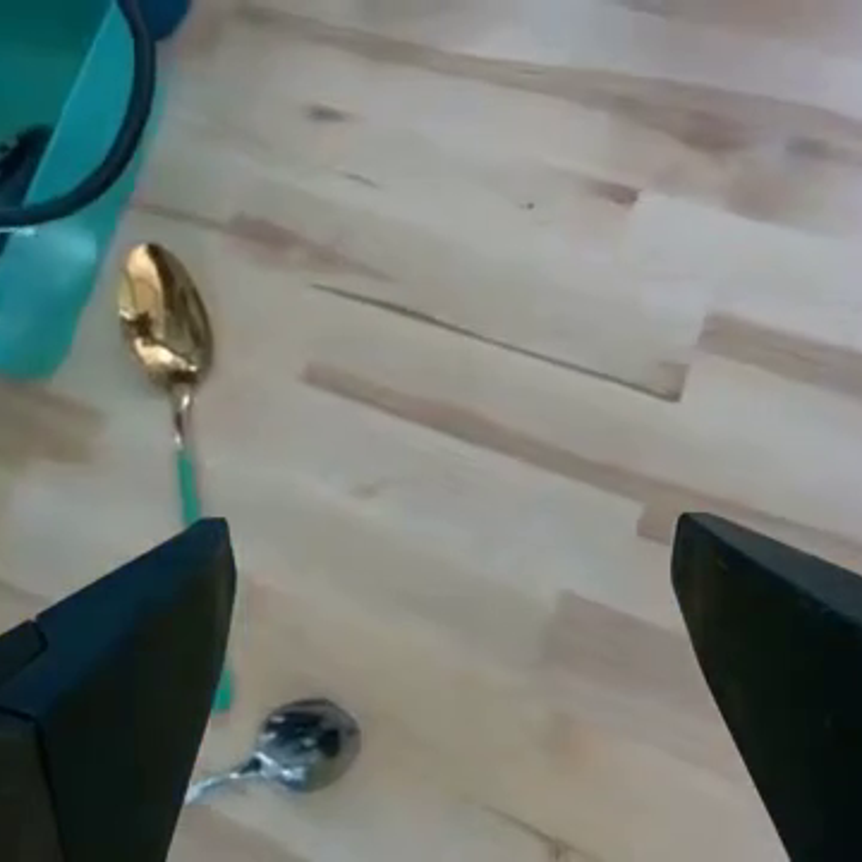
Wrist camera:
The spoon @ (x=310, y=733) — how far ahead of the fingertips along the approach axis in cm? A rough figure will do. Digits only.
=> 14
distance left right from fingers to the spoon @ (x=310, y=733) in cm? A rough figure will do. Digits only. Use signs: + is right.
=> -4
